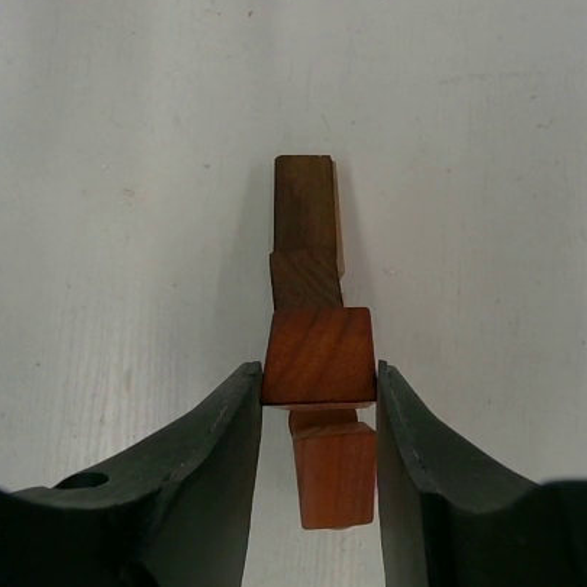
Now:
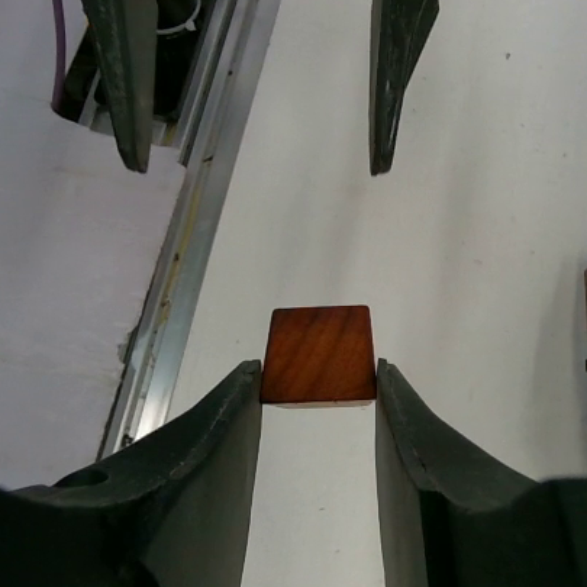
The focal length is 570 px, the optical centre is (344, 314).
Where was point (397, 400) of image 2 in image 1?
on the gripper
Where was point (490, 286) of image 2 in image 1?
[147, 224]
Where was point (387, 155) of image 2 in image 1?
moved
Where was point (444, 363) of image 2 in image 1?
[87, 342]
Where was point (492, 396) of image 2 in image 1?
[157, 377]
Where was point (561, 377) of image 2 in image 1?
[251, 337]
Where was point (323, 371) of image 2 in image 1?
moved
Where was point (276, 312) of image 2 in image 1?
moved
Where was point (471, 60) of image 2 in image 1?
out of view
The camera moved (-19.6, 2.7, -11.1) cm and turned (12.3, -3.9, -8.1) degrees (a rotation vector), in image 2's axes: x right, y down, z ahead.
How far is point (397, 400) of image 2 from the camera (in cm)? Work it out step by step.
In image 1: it moves with the camera, so can't triangulate
Depth ≈ 11.3 cm
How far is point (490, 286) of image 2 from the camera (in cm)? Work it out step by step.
In image 1: (147, 224)
Lens distortion: small
Without the rotation = (147, 224) rotated by (-12.3, 3.9, 8.1) degrees = (198, 324)
Disparity in x = 198 − 490 = -292 px
Pixels from centre = 198 − 344 = -146 px
Depth = (focal length × move right − pixels from centre × move ahead) / disparity = (570 × (-19.6) − (-146) × (-11.1)) / (-292) = (-11172 − 1620.6) / (-292) = -12792.6 / (-292) = 43.8 cm
